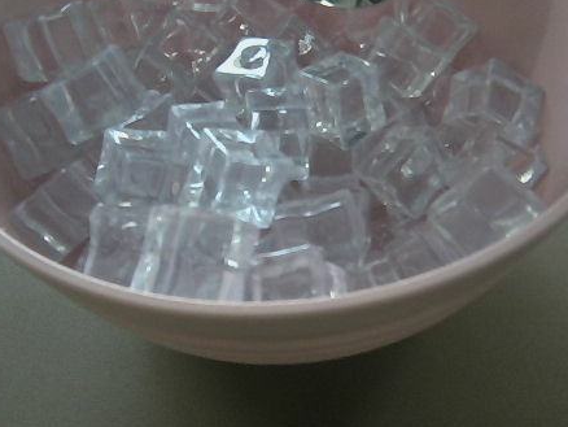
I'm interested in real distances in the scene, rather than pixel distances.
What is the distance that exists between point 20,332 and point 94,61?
0.10 m

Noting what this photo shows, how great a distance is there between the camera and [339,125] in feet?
0.64

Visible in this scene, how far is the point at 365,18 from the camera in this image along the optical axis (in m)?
0.25

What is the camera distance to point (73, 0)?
22.2 cm

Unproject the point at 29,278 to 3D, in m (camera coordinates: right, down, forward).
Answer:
(-0.101, 0.026, 0.239)

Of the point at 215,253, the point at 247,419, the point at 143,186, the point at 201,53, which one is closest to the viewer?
the point at 215,253

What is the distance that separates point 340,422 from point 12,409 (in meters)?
0.11

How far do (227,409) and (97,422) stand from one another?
0.145 ft

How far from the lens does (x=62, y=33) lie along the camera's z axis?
212mm

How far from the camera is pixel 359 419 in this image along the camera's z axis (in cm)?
19.9

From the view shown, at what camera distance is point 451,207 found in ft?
0.53

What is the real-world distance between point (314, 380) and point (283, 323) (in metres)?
0.10

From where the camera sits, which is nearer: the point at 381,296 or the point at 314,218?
the point at 381,296

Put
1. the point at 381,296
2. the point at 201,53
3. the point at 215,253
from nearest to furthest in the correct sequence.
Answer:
the point at 381,296 → the point at 215,253 → the point at 201,53

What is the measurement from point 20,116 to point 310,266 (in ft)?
0.37

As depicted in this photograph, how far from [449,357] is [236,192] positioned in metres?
0.10

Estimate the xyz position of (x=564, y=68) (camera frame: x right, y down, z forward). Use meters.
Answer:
(0.089, -0.046, 0.192)

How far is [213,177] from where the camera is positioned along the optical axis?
6.40 inches

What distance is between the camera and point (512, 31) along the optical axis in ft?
0.72

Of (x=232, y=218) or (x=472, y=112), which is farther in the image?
(x=472, y=112)

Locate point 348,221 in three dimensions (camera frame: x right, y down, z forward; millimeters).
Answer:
(17, 2, 163)

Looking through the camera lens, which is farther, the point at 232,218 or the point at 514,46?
the point at 514,46

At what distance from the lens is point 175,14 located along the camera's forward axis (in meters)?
0.23
